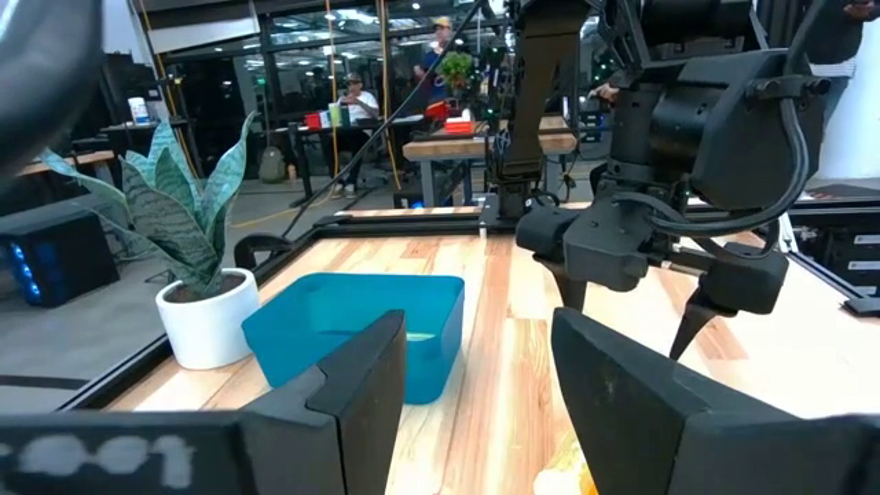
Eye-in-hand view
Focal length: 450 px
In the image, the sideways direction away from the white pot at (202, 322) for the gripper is right.
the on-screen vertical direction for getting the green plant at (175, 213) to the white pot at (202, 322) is down
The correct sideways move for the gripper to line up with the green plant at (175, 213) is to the left.
